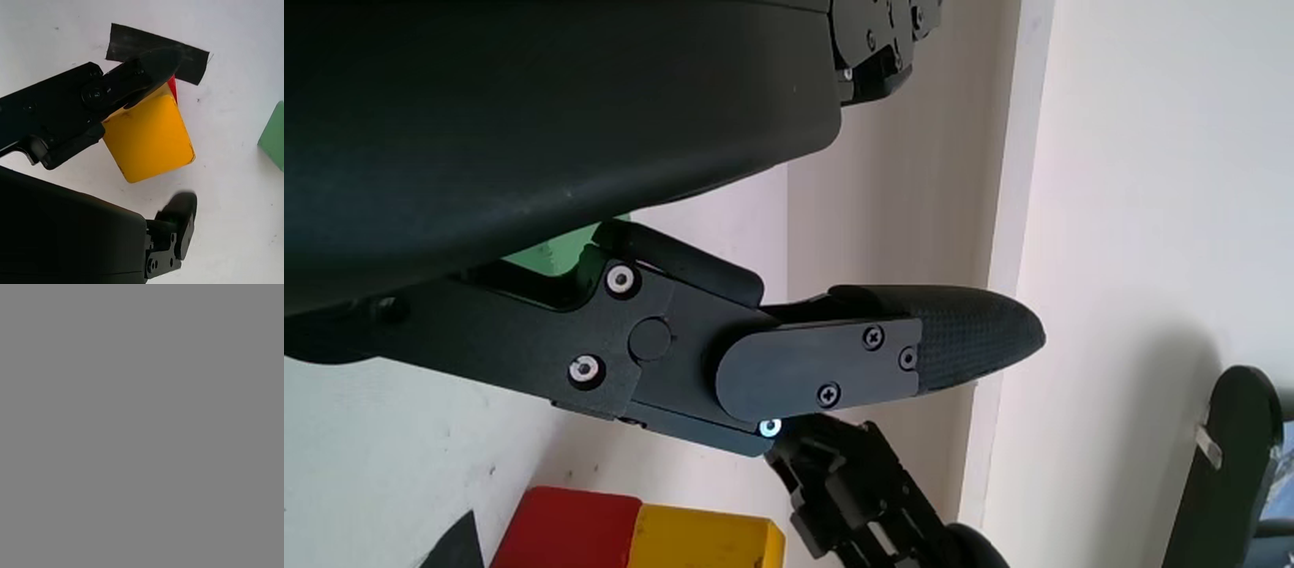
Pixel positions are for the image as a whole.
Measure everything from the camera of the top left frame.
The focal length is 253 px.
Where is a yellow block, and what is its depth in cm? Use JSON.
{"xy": [150, 137], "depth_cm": 14.9}
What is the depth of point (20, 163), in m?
0.28
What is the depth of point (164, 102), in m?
0.14
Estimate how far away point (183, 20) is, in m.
0.20
